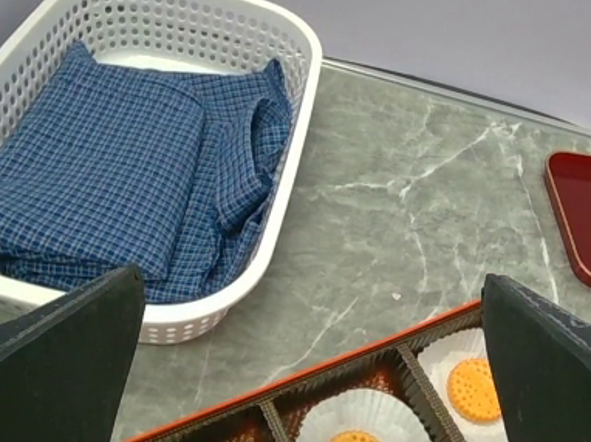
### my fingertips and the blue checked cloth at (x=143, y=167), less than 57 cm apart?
yes

